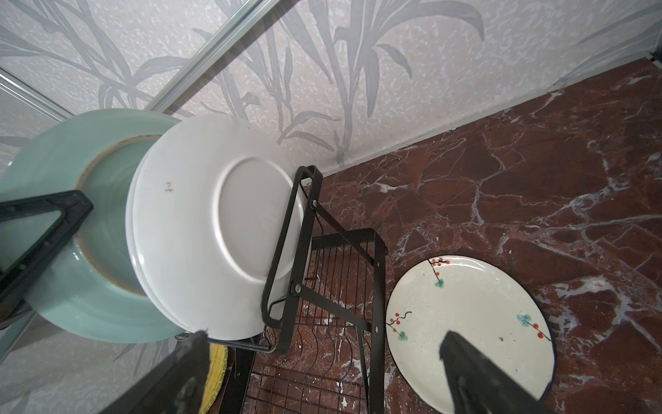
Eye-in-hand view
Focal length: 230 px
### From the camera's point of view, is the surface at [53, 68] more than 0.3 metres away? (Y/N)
Y

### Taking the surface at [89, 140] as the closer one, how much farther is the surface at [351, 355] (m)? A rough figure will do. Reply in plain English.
Relative to the surface at [89, 140], the surface at [351, 355] is further back by 0.22 metres.

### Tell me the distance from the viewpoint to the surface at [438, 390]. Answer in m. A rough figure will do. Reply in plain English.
The estimated depth of the surface at [438, 390] from the camera is 0.31 metres.

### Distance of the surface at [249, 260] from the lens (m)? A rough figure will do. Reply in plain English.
The camera is separated from the surface at [249, 260] by 0.20 metres.

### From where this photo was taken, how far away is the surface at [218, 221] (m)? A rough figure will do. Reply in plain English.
The surface at [218, 221] is at a depth of 0.18 metres.

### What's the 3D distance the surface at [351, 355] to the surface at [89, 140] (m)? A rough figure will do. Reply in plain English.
The real-world distance between the surface at [351, 355] and the surface at [89, 140] is approximately 0.43 metres.

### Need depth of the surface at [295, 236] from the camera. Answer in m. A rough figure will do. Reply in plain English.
The depth of the surface at [295, 236] is 0.25 metres.

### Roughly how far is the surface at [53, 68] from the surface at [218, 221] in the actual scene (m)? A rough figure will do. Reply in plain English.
In the real scene, the surface at [53, 68] and the surface at [218, 221] are separated by 0.75 metres, point to point.

